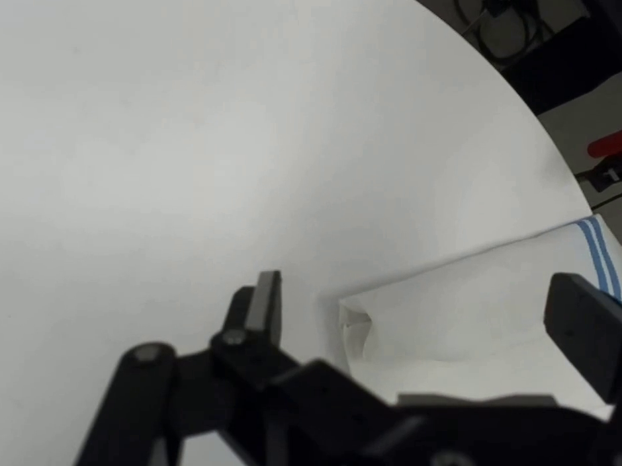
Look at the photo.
**Hey, which is nearer the camera, point (610, 122) or point (28, 141)? Reply in plain English.**
Pretty sure it's point (28, 141).

**At which pixel can you see the table, and how far away, in cm?**
(161, 160), 40.6 cm

**Find the distance between the folded white towel at (460, 312) and the camera. Report lengths in cm. Reply in plain English.**
It's roughly 42.8 cm from the lens.

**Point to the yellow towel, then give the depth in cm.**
I can't tell, because I don't see any yellow towel.

**what depth is point (581, 264) at
Report lengths in cm. Reply in plain English.**
Estimated at 45.0 cm.

